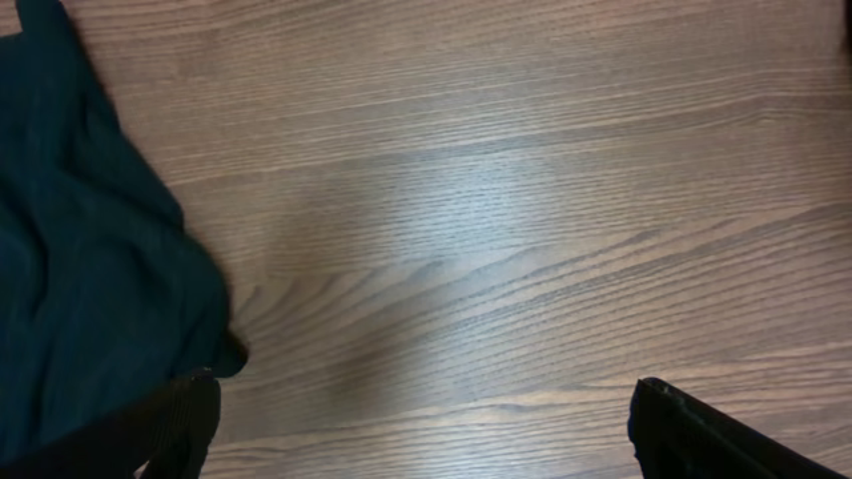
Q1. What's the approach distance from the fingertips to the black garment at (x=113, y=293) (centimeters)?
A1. About 19.0 cm, forward only.

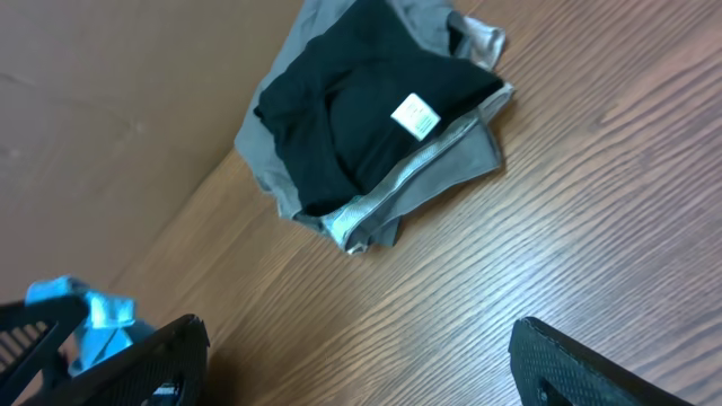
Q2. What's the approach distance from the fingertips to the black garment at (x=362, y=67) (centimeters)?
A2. About 32.8 cm, forward only.

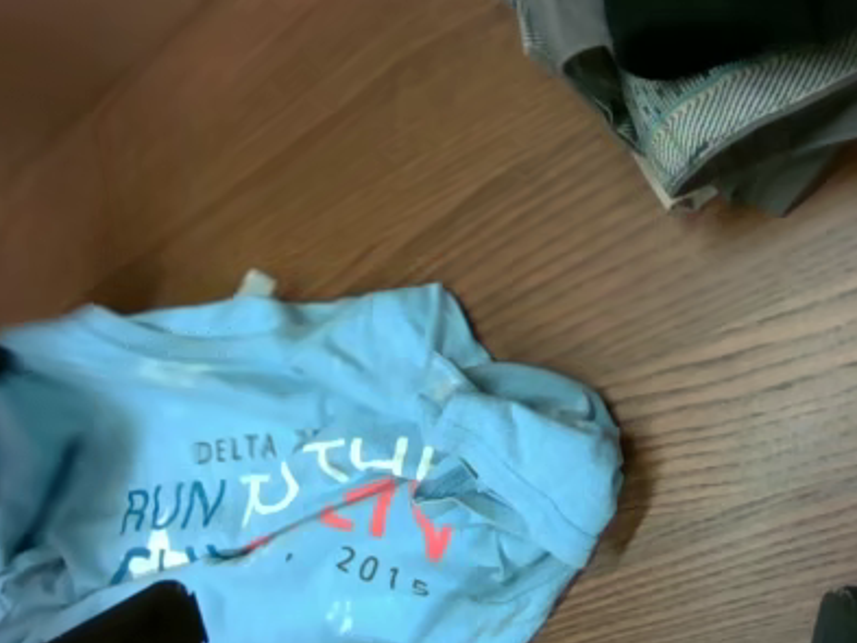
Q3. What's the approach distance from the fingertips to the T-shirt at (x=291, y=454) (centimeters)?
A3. About 27.9 cm, forward only.

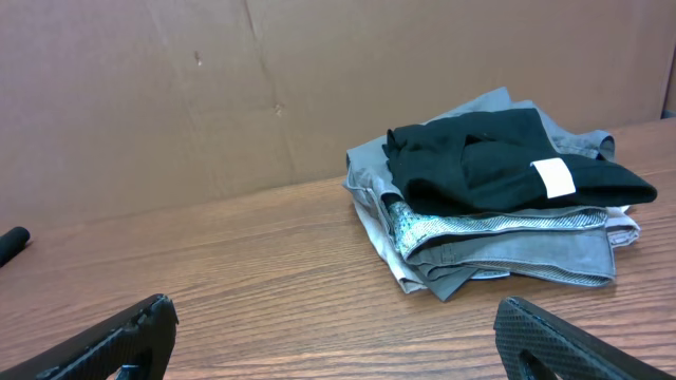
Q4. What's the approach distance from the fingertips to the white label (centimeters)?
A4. About 21.2 cm, forward only.

